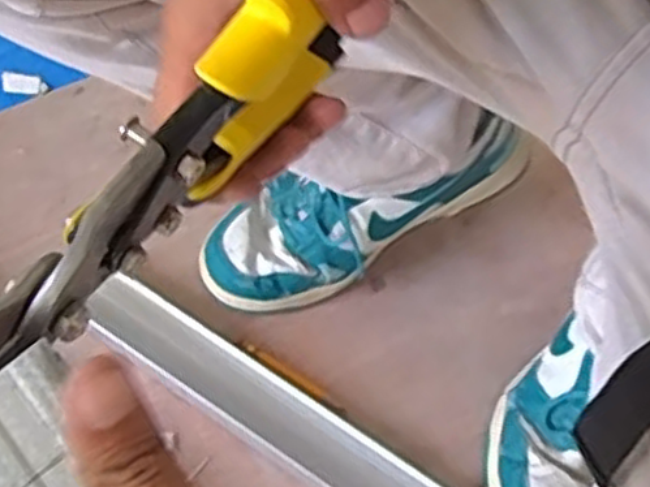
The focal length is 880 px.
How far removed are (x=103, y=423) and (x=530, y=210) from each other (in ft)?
2.189

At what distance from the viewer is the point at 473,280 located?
30.42 inches

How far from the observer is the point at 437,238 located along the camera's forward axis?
0.783m

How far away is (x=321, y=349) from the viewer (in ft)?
2.326

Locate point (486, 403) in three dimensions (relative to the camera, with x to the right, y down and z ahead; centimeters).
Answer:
(11.8, 11.7, 71.4)

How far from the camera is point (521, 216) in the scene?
0.811 metres

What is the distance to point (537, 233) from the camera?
807 mm

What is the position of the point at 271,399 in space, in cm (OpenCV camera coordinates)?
(-4.2, 11.4, 67.7)

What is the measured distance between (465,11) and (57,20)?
172 millimetres

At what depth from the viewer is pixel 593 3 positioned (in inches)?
14.40

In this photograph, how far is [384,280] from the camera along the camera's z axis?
0.752 metres

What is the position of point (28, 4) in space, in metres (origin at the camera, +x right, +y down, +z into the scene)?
(-0.123, -0.099, 0.347)

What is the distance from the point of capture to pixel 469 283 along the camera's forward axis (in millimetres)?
771

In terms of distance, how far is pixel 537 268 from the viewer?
2.590 feet

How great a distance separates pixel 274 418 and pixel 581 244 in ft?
1.036
